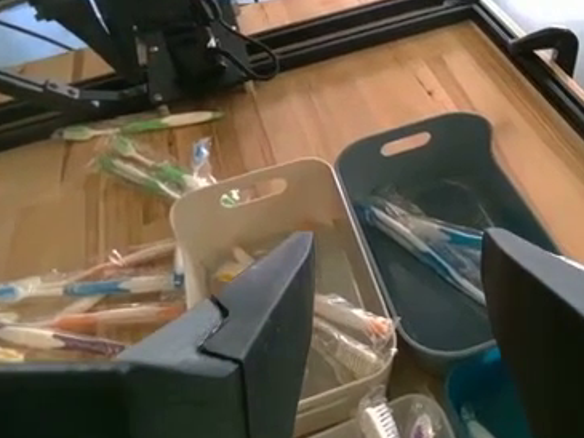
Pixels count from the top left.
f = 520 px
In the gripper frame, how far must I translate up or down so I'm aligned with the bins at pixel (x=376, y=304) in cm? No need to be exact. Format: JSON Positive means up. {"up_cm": -17}
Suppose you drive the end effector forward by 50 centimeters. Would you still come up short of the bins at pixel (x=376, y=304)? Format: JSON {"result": false}
